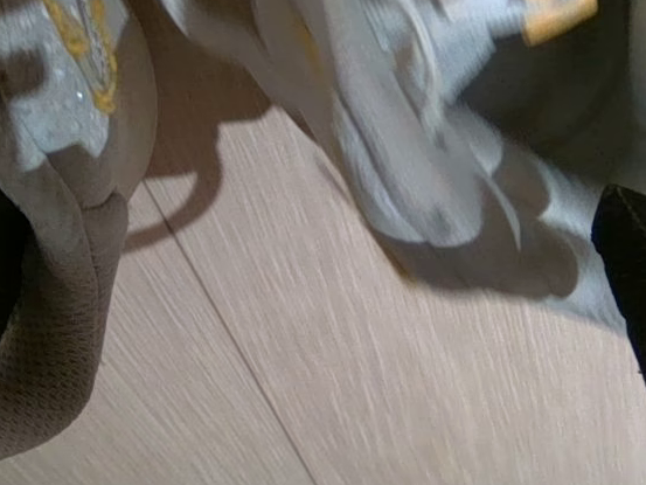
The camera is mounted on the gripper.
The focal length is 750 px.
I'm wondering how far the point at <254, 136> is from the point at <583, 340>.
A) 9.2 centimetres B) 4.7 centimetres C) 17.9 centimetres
C
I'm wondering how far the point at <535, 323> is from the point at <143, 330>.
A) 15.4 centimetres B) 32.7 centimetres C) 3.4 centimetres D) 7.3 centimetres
A
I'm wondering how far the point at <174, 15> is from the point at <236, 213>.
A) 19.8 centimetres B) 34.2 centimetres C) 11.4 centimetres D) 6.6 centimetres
D
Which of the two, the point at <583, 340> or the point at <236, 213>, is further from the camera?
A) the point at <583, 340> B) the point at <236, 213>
A
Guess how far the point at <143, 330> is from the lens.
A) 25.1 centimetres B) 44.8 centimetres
A
